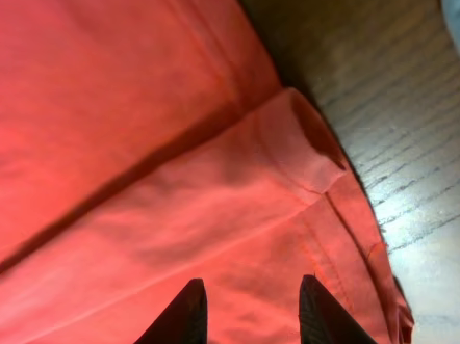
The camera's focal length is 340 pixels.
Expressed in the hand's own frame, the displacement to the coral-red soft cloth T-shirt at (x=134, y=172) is 5.0 centimetres left, 1.4 centimetres up and 6.1 centimetres forward.
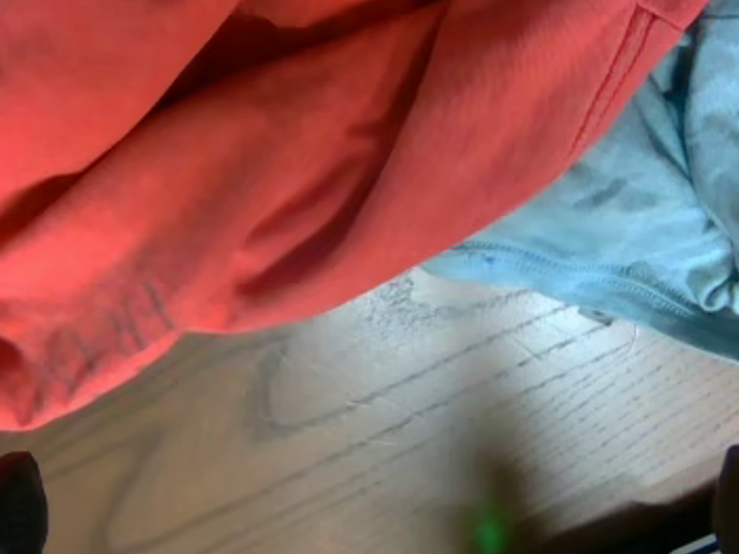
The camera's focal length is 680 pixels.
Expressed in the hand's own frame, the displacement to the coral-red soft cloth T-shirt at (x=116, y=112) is 8.6 centimetres left, 2.1 centimetres up and 15.1 centimetres forward.
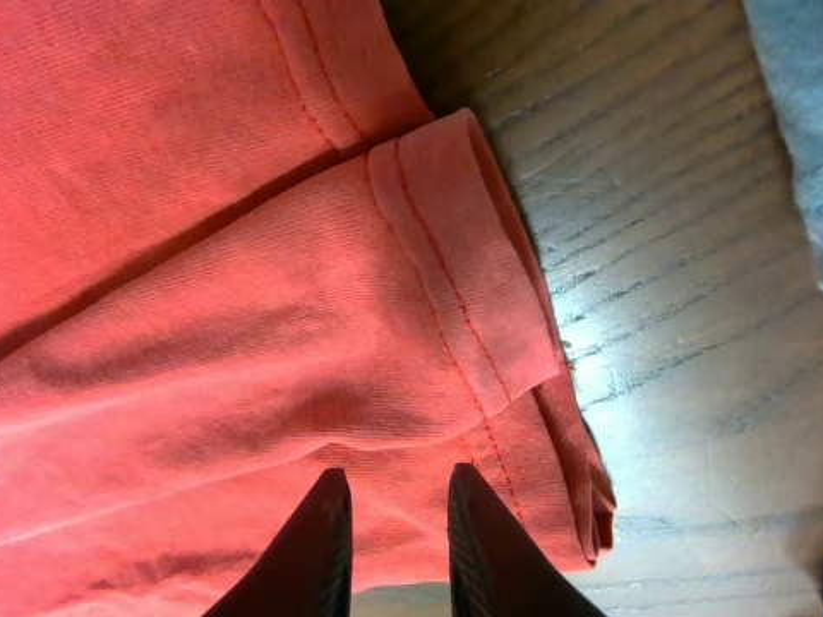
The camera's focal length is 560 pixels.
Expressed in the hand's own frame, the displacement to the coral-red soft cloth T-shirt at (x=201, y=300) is 4.3 centimetres left, 2.1 centimetres up and 4.1 centimetres forward.
